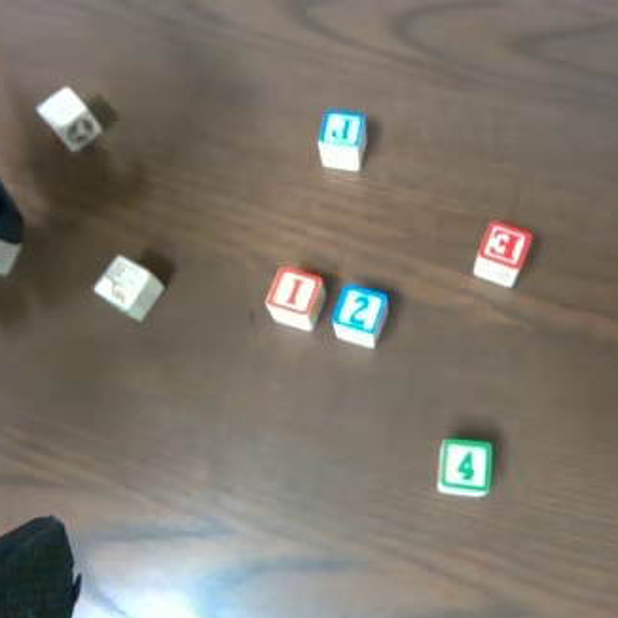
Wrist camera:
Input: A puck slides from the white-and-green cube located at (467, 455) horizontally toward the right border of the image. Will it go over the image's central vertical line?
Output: no
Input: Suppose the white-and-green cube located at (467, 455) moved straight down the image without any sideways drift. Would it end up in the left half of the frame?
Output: no
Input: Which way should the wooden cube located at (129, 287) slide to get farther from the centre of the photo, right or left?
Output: left
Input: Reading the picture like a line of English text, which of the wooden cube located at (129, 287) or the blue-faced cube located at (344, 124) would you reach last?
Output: the blue-faced cube
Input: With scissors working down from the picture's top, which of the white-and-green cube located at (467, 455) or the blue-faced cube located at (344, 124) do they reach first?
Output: the blue-faced cube
